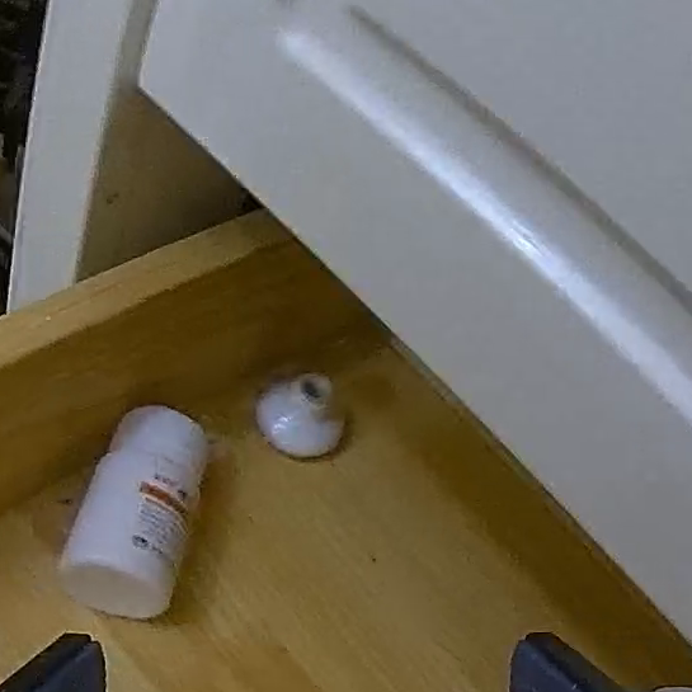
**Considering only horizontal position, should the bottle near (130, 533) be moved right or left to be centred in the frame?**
Right

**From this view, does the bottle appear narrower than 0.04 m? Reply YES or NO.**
YES

